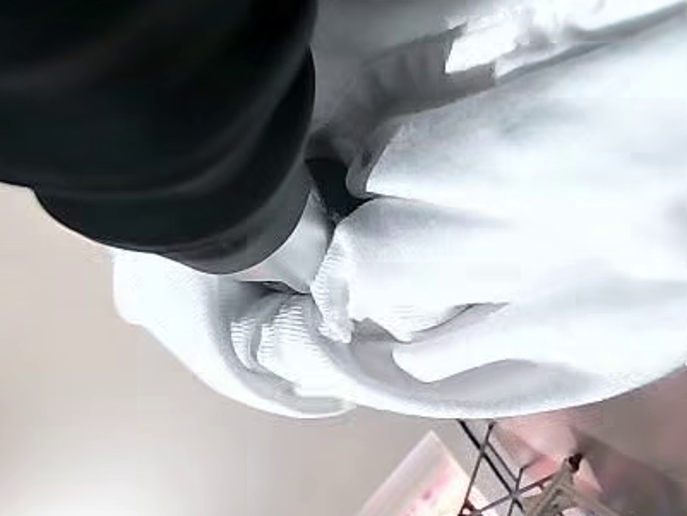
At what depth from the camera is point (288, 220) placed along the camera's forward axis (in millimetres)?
105

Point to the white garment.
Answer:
[578, 223]

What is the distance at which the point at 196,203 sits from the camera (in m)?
0.097

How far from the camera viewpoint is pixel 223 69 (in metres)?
0.087

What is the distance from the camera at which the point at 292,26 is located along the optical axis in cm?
8.5

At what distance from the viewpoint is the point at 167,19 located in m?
0.096
